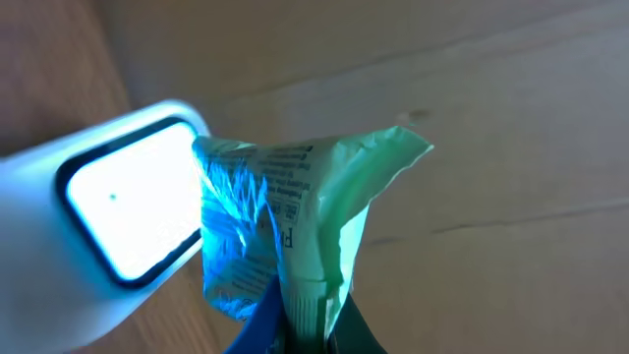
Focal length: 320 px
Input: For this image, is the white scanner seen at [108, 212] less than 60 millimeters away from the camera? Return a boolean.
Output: false
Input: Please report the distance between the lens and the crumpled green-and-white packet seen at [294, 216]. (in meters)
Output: 0.07 meters
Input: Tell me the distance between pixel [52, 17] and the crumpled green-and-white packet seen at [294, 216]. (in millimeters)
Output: 251 millimeters
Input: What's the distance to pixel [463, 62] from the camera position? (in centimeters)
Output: 22 centimeters
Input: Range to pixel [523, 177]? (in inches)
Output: 9 inches
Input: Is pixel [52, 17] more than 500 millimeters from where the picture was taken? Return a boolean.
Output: false
